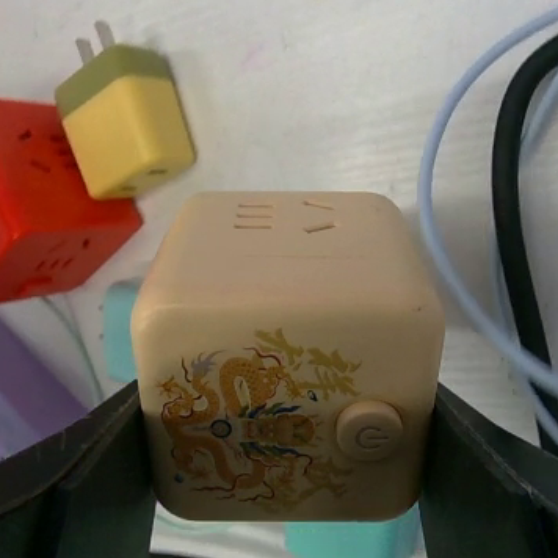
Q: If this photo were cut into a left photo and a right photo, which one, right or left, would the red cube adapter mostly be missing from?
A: right
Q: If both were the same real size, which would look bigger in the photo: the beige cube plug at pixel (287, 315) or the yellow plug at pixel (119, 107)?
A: the beige cube plug
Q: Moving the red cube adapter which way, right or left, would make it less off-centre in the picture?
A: right
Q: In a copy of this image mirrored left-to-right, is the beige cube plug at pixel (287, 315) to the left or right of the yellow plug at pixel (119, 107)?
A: left
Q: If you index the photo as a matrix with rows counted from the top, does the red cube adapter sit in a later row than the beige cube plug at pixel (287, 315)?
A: no
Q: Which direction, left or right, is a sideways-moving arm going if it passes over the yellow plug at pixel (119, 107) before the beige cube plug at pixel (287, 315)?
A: right
